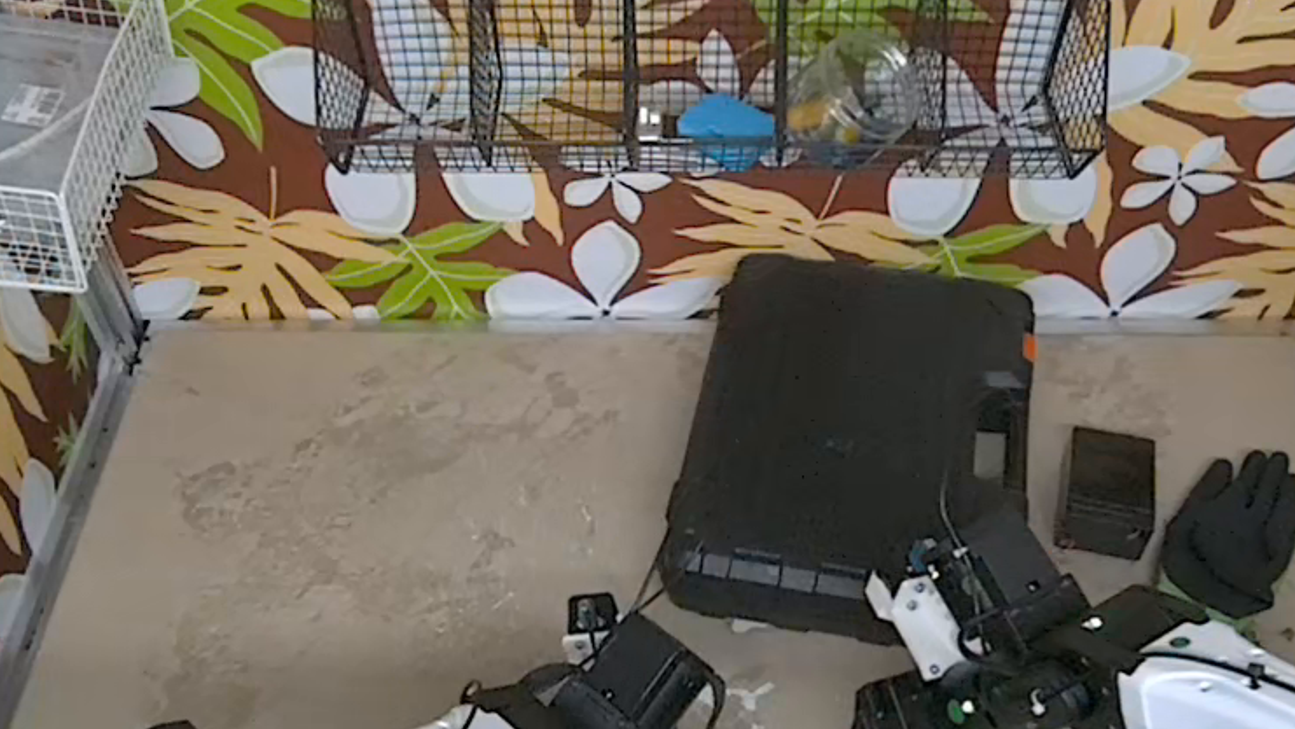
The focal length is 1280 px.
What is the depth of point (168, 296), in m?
1.237
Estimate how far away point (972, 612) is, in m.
0.728
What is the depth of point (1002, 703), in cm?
73.3
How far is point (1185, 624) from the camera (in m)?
0.635
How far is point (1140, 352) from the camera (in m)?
1.219
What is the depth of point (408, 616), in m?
1.034
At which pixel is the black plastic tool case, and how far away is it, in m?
(851, 422), 1.066 m
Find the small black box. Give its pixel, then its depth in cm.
(1108, 507), 104.6 cm
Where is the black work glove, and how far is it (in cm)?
(1225, 546), 105.7 cm
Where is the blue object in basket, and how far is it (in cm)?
(729, 133), 94.9 cm
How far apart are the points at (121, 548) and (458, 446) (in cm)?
29.5
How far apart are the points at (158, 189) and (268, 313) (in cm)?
16.5
